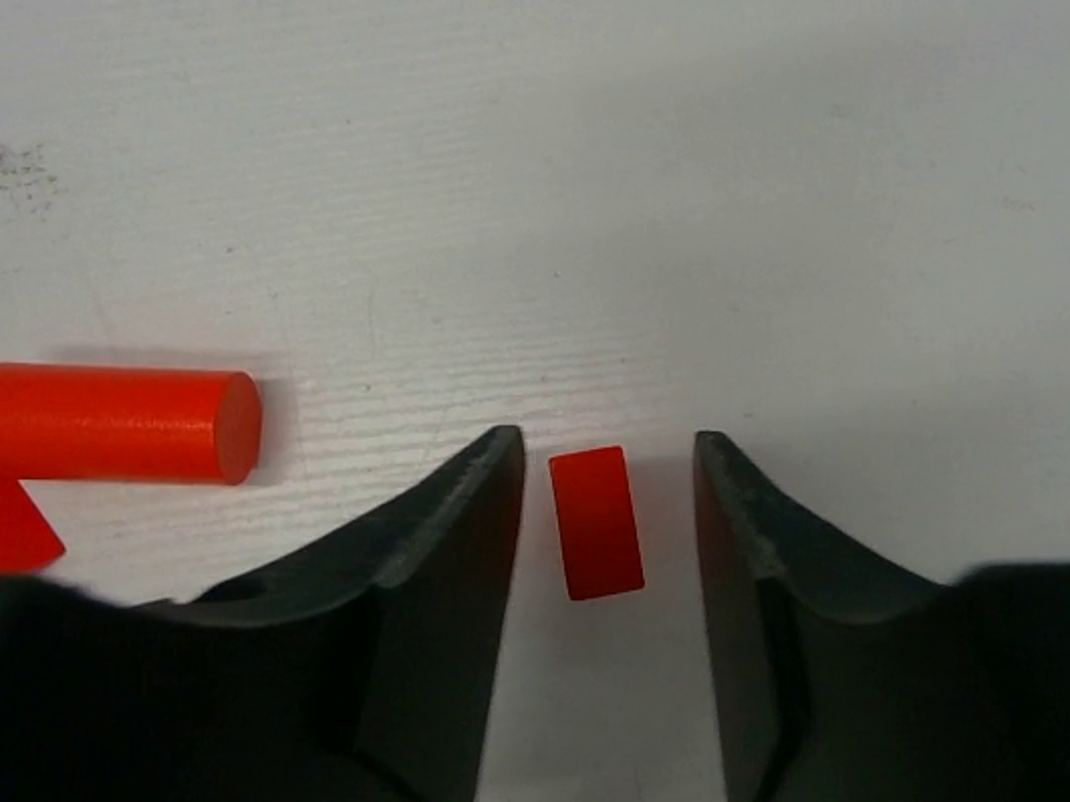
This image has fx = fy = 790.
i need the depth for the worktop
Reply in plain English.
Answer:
I'd estimate 201 mm.
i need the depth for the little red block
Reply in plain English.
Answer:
I'd estimate 177 mm.
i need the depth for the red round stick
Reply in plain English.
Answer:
I'd estimate 153 mm.
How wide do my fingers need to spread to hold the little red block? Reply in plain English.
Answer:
About 17 mm across.
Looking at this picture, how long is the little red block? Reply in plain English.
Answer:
It comes to about 32 mm.
